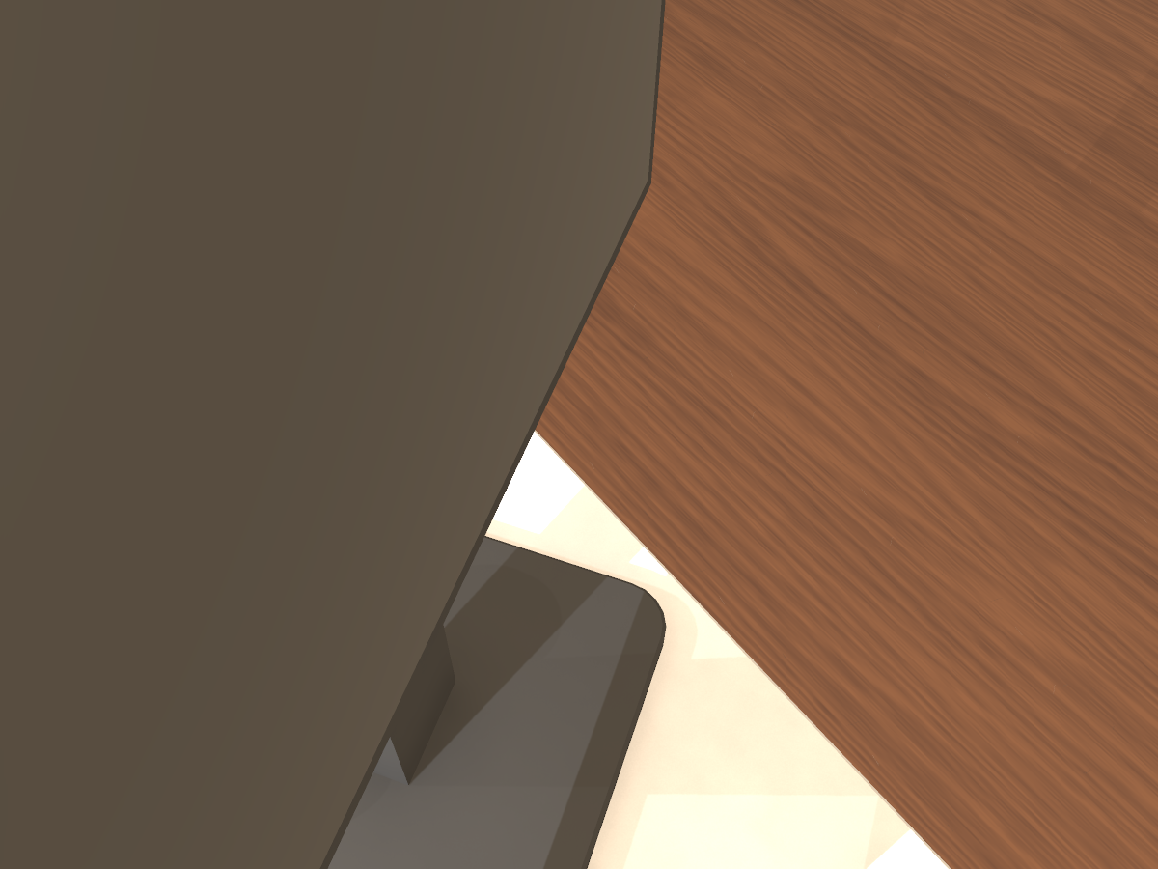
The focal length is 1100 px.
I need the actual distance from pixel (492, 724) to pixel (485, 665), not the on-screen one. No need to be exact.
31 mm
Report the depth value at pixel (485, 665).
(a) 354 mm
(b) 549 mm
(b) 549 mm
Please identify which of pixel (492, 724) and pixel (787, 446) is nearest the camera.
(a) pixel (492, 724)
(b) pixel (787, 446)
(a) pixel (492, 724)
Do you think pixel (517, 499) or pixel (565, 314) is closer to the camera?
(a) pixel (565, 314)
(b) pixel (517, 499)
(a) pixel (565, 314)
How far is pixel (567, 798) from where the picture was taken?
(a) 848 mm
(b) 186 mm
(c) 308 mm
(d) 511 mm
(d) 511 mm
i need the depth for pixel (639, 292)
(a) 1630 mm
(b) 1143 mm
(a) 1630 mm
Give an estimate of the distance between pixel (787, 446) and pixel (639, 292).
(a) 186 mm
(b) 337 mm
(b) 337 mm
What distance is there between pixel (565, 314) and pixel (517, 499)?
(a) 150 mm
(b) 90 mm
(a) 150 mm
